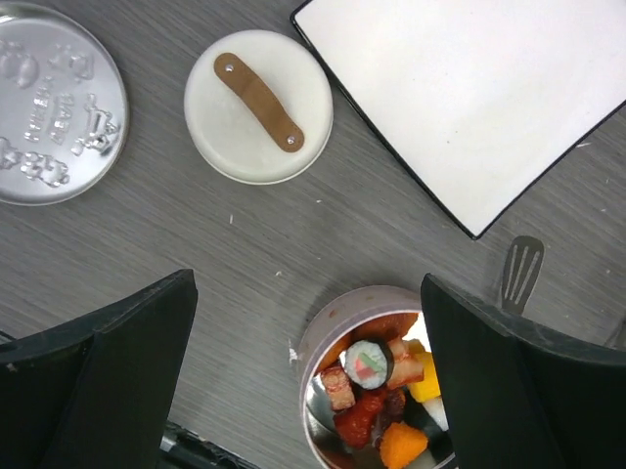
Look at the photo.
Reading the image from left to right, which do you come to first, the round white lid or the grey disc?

the grey disc

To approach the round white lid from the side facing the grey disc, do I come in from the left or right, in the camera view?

left

